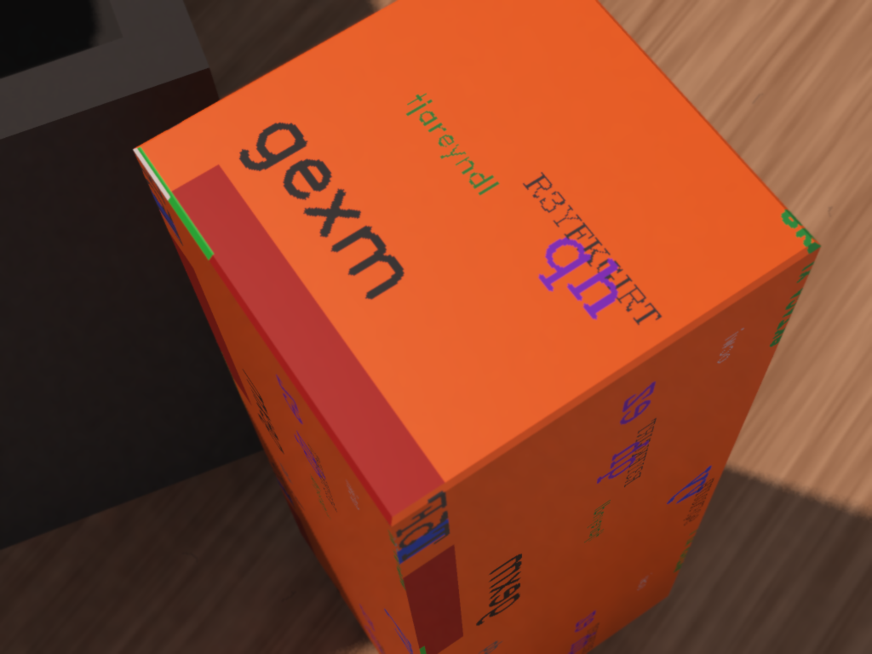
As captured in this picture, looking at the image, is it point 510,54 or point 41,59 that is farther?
point 41,59

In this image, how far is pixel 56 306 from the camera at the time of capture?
28.5 centimetres

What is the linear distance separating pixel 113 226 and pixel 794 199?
0.736ft

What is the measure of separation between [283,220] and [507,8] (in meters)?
0.05

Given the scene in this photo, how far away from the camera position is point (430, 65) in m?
0.21

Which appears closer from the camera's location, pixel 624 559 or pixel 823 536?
pixel 624 559

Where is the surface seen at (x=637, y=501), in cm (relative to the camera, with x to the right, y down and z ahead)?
(3.6, 3.2, 25.4)

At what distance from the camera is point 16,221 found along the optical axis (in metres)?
0.26

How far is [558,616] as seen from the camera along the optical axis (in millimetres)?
298

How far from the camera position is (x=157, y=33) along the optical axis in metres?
0.24

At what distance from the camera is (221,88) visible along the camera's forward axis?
0.44m

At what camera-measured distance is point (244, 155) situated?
0.20 meters

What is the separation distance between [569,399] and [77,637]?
0.749 feet

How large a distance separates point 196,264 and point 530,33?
2.42 inches

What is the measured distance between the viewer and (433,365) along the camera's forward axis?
0.614 feet

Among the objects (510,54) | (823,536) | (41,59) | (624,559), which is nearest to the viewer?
(510,54)

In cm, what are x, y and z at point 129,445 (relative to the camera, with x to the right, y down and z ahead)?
(-7.7, 3.0, 35.5)

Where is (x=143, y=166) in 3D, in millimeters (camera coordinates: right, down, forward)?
(-42, -23, 205)

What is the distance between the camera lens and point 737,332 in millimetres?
203

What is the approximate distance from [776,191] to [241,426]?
0.567 feet

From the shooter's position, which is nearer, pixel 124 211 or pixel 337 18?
pixel 124 211

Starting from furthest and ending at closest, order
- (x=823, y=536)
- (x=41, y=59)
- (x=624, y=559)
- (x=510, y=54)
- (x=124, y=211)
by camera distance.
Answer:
(x=41, y=59), (x=823, y=536), (x=624, y=559), (x=124, y=211), (x=510, y=54)

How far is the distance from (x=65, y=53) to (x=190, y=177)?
26.7 cm
